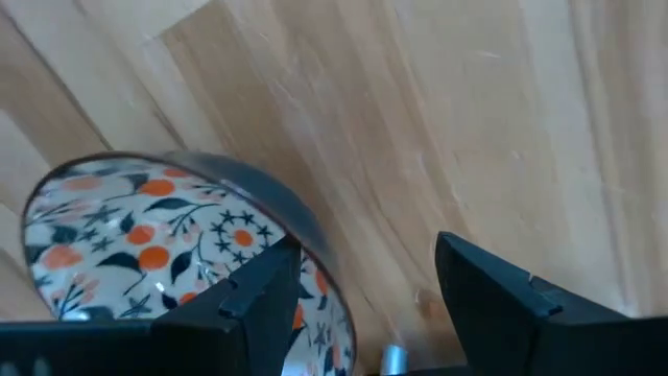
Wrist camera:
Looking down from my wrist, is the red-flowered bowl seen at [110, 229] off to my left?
yes
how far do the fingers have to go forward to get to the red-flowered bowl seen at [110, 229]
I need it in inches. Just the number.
0.8
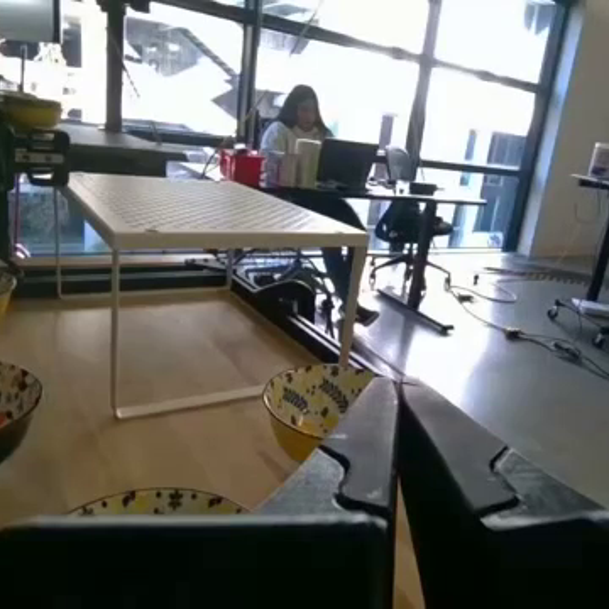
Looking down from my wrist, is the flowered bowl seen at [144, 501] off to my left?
yes
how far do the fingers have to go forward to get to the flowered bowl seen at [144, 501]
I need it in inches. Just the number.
5.3
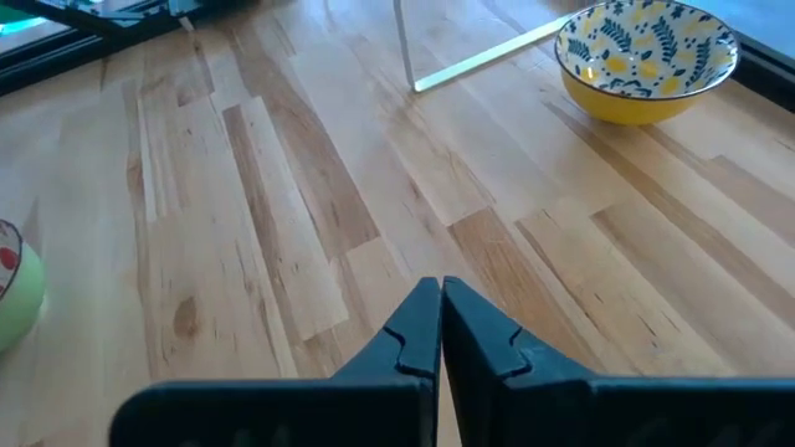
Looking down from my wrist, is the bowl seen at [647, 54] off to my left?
no
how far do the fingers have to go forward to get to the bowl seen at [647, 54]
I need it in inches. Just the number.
10.4
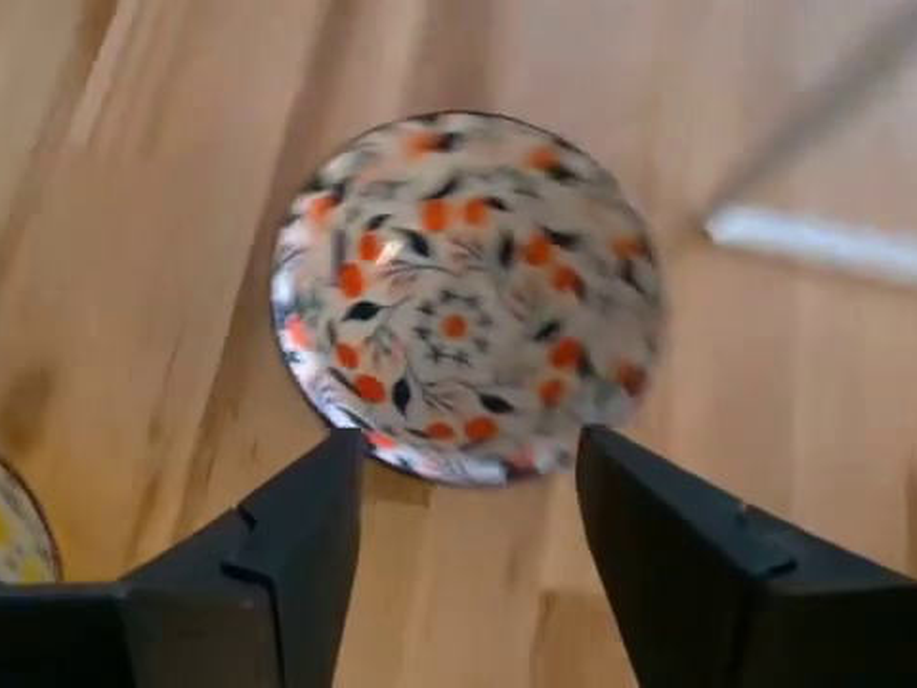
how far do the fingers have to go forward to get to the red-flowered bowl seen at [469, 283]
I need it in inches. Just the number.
5.2
